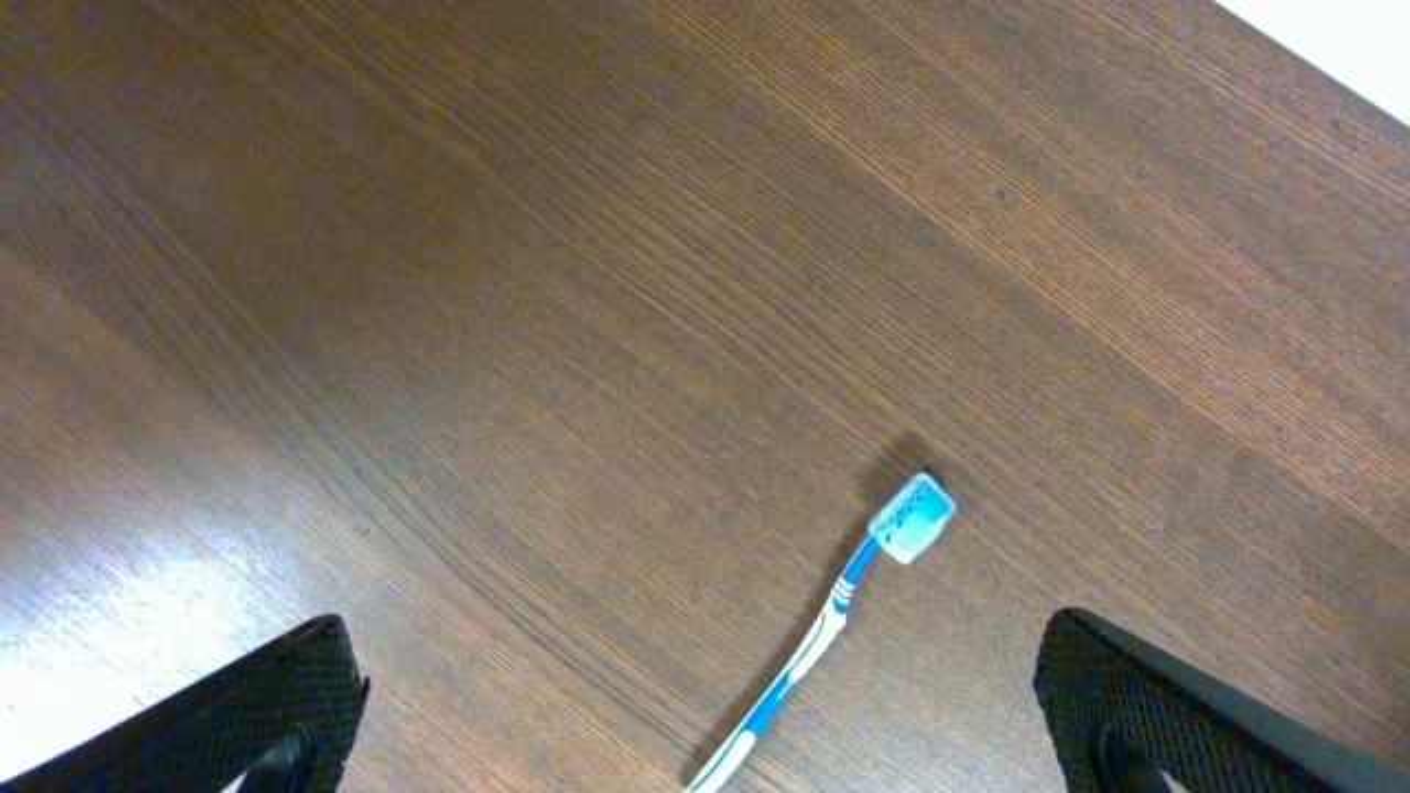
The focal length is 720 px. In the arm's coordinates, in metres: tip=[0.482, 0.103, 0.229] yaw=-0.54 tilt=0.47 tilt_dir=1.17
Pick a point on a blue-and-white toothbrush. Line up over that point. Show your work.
Blue-and-white toothbrush: pixel (908, 525)
Spot straight below the gripper: (741, 475)
Gap right in the image ~ 0.074 m
Gap up in the image ~ -0.020 m
Image right, in the arm's axes = (cos(yaw), sin(yaw)) = (cos(-0.54), sin(-0.54)) = (0.858, -0.514)
Image up, in the arm's axes = (-sin(yaw), cos(yaw)) = (0.514, 0.858)
Move = gap right * image right + gap up * image up = 0.074 * (0.858, -0.514) + (-0.020) * (0.514, 0.858) = (0.053, -0.055) m
Target = tip + move = (0.482, 0.103) + (0.053, -0.055) = (0.535, 0.048) m
Distance to move = sqrt(0.053**2 + (-0.055)**2) = 0.076 m
Lined up before the move (within 0.02 m)? 0.076 >= 0.02, so no
